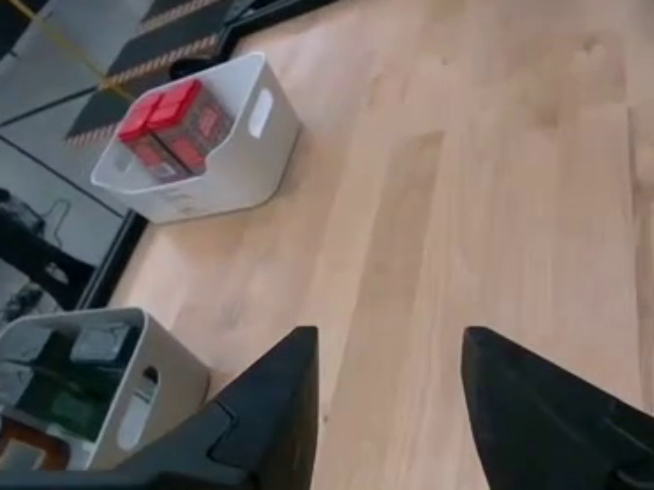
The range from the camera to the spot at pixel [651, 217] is 346 mm.
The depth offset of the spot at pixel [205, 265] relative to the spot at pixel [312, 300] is 99 mm.
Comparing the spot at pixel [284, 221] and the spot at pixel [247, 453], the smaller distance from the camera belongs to the spot at pixel [247, 453].
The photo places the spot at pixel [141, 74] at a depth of 3315 mm.
